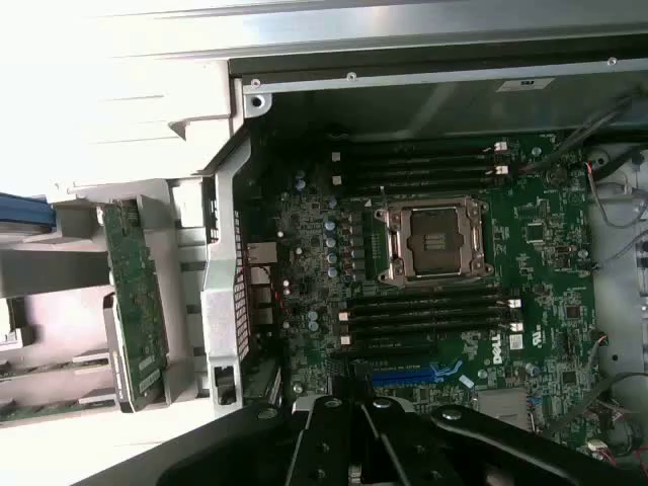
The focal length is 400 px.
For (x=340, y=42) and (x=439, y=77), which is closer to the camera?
(x=439, y=77)

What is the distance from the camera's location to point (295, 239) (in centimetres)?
35.4

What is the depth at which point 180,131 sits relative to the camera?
21.9 centimetres

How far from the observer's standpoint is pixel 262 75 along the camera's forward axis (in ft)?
0.67

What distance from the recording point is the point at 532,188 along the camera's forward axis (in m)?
0.36

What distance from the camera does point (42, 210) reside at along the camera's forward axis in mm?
313

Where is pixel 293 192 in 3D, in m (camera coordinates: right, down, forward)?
(-0.026, -0.049, 0.355)

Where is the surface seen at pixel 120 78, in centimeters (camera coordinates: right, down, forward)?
(-19.0, -16.0, 37.2)

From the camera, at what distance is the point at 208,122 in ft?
0.68

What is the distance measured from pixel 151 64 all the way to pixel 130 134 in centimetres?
6.9

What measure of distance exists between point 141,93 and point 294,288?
0.23 m

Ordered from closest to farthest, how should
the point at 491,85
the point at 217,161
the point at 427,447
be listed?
the point at 427,447
the point at 217,161
the point at 491,85

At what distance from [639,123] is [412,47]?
0.26 metres

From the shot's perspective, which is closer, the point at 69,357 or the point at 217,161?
the point at 217,161

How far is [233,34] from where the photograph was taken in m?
0.37

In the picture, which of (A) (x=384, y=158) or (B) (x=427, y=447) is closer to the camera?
(B) (x=427, y=447)

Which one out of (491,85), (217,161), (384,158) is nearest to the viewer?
(217,161)

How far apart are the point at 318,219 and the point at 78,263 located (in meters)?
0.20

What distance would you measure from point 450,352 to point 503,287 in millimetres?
75

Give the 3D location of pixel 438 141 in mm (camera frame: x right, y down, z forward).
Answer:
(103, -95, 354)

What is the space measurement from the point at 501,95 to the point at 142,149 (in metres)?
0.31

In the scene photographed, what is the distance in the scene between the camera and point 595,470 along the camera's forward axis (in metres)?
0.07

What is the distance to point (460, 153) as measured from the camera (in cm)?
35.3
